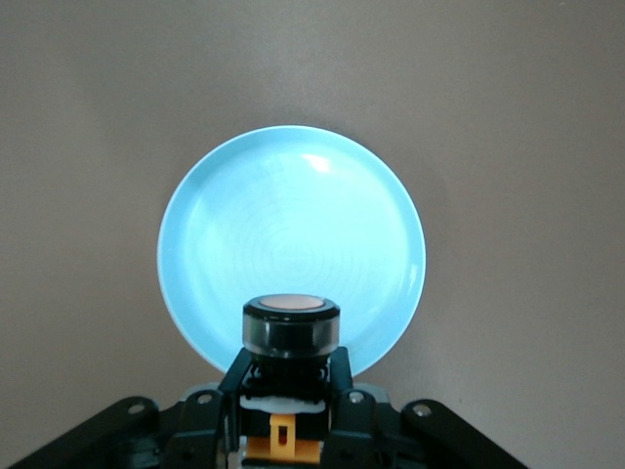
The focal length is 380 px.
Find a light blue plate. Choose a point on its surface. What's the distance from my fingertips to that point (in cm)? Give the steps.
Where the fingertips would meet: at (291, 381), depth ≈ 16.4 cm
Light blue plate: at (289, 209), depth ≈ 27.1 cm
Forward = object depth − fingertip depth = 27.1 − 16.4 = 10.7 cm
Right of the fingertips ≈ -0.8 cm
Down from the fingertips ≈ -8.3 cm
Straight-line distance = √(forward² + right² + down²) = √(10.7² + (-0.8)² + (-8.3)²) = 13.6 cm
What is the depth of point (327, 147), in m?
0.261
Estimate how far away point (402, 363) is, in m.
0.288
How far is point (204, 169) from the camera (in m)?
0.260
